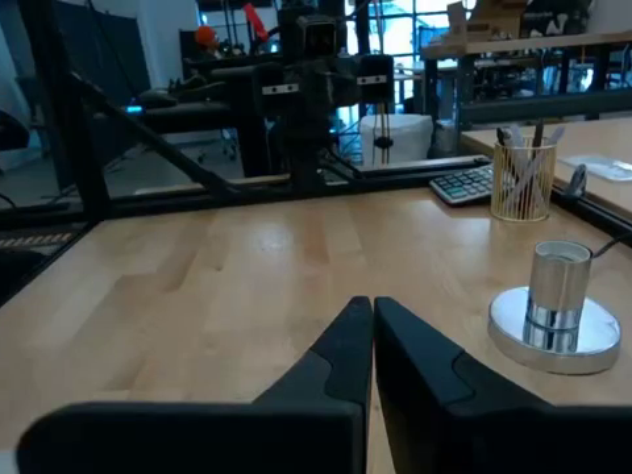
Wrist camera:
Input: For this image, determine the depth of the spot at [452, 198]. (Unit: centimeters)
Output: 64.3 cm
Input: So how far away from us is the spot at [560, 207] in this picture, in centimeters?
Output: 59.7 cm
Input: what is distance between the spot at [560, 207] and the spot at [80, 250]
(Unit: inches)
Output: 27.1 in
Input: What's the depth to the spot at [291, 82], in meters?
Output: 0.539 m
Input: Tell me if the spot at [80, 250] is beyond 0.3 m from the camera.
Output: yep
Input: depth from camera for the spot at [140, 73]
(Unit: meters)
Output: 5.204 m
